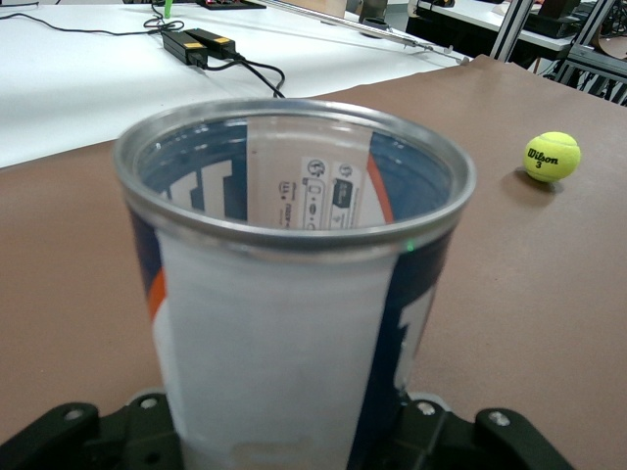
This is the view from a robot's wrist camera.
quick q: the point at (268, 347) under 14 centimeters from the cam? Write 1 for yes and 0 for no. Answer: 1
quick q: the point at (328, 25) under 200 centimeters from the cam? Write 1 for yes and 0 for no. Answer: 1
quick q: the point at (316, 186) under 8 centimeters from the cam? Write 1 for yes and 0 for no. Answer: 0
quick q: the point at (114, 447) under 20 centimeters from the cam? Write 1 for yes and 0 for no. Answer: 1
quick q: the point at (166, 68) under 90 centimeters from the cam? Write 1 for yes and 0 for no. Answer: 1
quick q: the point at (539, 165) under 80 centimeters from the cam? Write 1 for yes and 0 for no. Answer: 1
